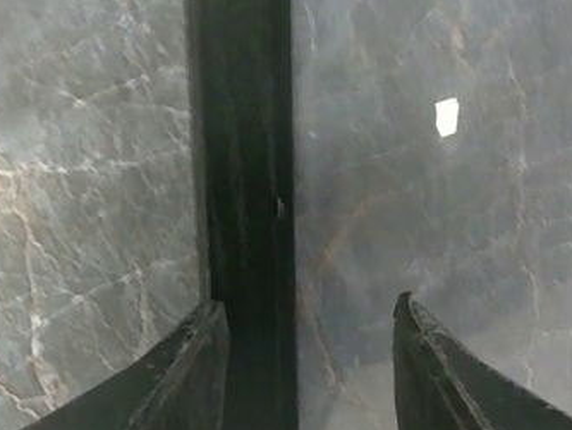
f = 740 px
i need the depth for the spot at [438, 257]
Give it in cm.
around 18.0 cm
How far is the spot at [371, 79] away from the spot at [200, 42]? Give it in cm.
around 3.9 cm
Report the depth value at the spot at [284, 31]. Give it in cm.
around 15.8 cm
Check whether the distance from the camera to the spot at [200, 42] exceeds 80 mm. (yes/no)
yes
